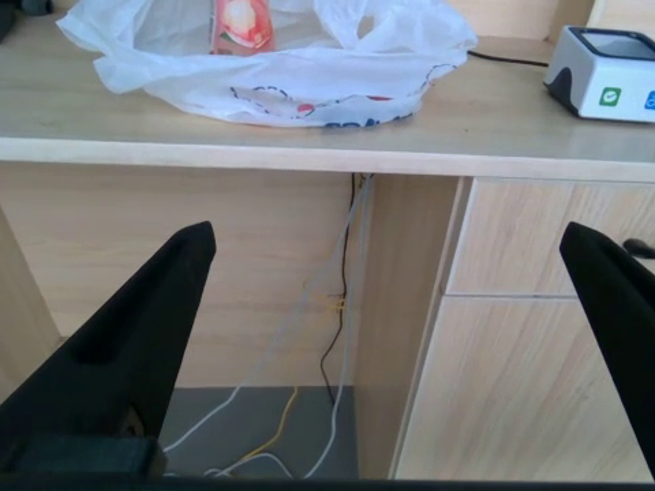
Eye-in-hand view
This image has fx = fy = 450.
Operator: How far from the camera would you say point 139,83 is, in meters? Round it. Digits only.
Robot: 0.34
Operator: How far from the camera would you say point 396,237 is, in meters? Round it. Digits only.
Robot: 0.64
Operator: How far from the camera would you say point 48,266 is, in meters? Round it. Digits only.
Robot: 1.04
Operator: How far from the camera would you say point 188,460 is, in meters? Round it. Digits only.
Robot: 1.12
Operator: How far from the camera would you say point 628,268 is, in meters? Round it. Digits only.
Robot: 0.11
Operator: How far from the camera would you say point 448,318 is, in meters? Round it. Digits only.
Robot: 0.49
